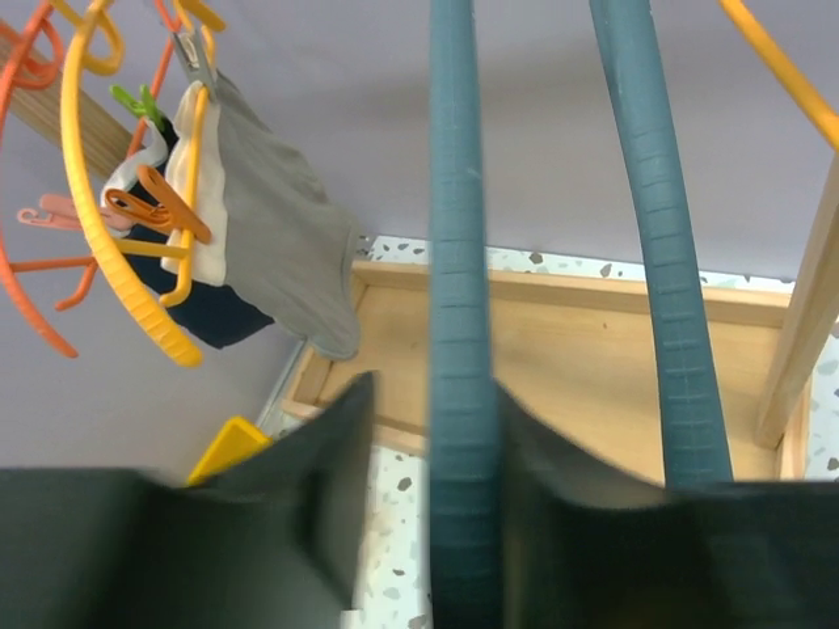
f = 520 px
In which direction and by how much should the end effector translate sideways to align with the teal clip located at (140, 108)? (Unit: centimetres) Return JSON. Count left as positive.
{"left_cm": 24}
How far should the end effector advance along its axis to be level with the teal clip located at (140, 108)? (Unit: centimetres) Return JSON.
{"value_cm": 33}
